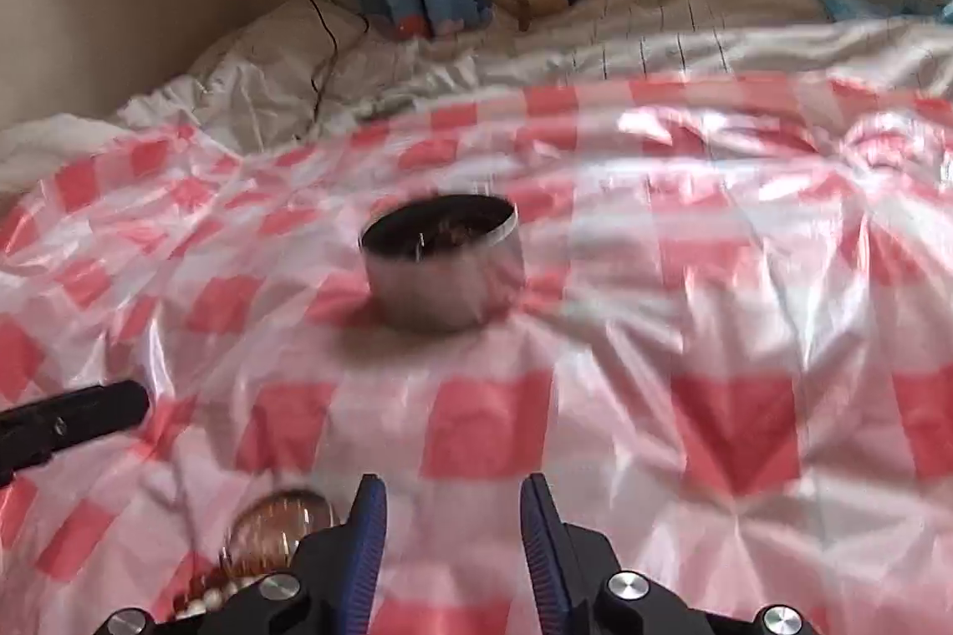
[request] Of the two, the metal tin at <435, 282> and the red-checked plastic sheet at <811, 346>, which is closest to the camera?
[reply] It looks like the red-checked plastic sheet is nearer.
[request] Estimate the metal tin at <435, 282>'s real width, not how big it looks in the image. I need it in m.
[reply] About 0.089 m, judging by the image.
